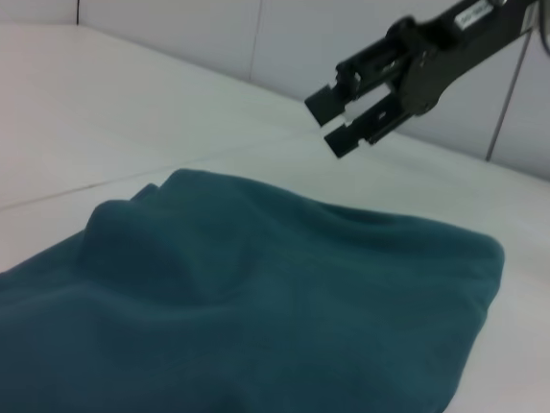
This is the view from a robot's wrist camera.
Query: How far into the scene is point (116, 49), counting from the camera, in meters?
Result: Depth: 0.96m.
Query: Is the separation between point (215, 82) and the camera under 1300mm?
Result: Yes.
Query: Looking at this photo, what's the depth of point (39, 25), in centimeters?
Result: Roughly 101cm from the viewpoint.
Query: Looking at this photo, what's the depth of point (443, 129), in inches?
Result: Somewhere near 31in.
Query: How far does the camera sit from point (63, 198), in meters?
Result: It's 0.43m away.
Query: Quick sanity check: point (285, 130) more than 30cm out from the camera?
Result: Yes.
